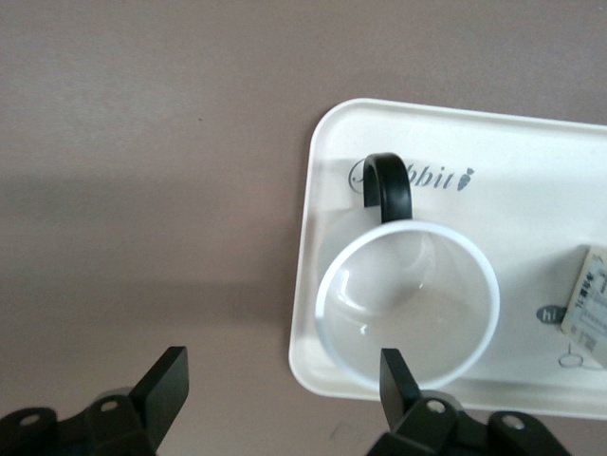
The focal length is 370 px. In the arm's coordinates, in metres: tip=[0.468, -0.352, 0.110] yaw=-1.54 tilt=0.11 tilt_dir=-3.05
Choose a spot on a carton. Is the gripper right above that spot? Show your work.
Carton: at (587, 304)
Spot straight below the gripper: (291, 283)
Gap right in the picture ≈ 0.213 m
Gap up in the picture ≈ -0.013 m
Picture right, in the arm's axes = (cos(yaw), sin(yaw)) = (cos(-1.54), sin(-1.54)) = (0.031, -1.000)
Picture up, in the arm's axes = (-sin(yaw), cos(yaw)) = (1.000, 0.031)
Move = gap right · picture right + gap up · picture up = 0.213 · (0.031, -1.000) + (-0.013) · (1.000, 0.031) = (-0.006, -0.213) m
Target = tip + move = (0.468, -0.352) + (-0.006, -0.213) = (0.462, -0.565) m
Distance to move = √((-0.006)² + (-0.213)²) = 0.213 m
Lined up (within 0.02 m)? 0.213 ≥ 0.02, so no
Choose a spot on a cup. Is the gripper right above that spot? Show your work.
Cup: at (408, 304)
Spot straight below the gripper: (291, 283)
Gap right in the picture ≈ 0.088 m
Gap up in the picture ≈ -0.016 m
Picture right, in the arm's axes = (cos(yaw), sin(yaw)) = (cos(-1.54), sin(-1.54)) = (0.031, -1.000)
Picture up, in the arm's axes = (-sin(yaw), cos(yaw)) = (1.000, 0.031)
Move = gap right · picture right + gap up · picture up = 0.088 · (0.031, -1.000) + (-0.016) · (1.000, 0.031) = (-0.013, -0.088) m
Target = tip + move = (0.468, -0.352) + (-0.013, -0.088) = (0.455, -0.440) m
Distance to move = √((-0.013)² + (-0.088)²) = 0.089 m
Lined up (within 0.02 m)? 0.089 ≥ 0.02, so no
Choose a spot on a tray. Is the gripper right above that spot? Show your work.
Tray: at (530, 190)
Spot straight below the gripper: (291, 283)
Gap right in the picture ≈ 0.173 m
Gap up in the picture ≈ 0.068 m
Picture right, in the arm's axes = (cos(yaw), sin(yaw)) = (cos(-1.54), sin(-1.54)) = (0.031, -1.000)
Picture up, in the arm's axes = (-sin(yaw), cos(yaw)) = (1.000, 0.031)
Move = gap right · picture right + gap up · picture up = 0.173 · (0.031, -1.000) + 0.068 · (1.000, 0.031) = (0.073, -0.171) m
Target = tip + move = (0.468, -0.352) + (0.073, -0.171) = (0.541, -0.523) m
Distance to move = √(0.073² + (-0.171)²) = 0.186 m
Lined up (within 0.02 m)? 0.186 ≥ 0.02, so no
